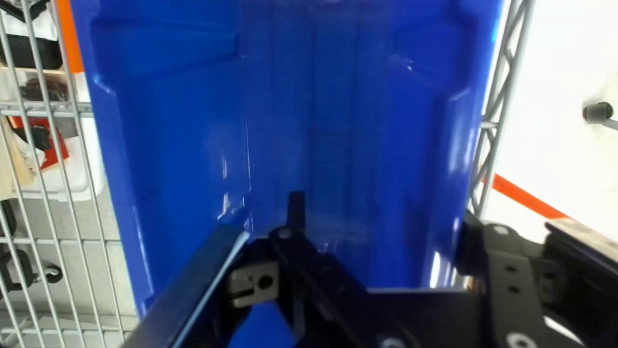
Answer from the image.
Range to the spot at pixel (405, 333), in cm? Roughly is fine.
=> 7 centimetres from the camera.
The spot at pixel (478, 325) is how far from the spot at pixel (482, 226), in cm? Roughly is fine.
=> approx 6 centimetres
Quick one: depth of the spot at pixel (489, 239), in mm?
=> Approximately 128 millimetres.
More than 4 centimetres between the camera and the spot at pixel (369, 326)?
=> Yes
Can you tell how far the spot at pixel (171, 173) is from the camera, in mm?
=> The depth is 176 millimetres.
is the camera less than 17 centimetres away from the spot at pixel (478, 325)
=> Yes
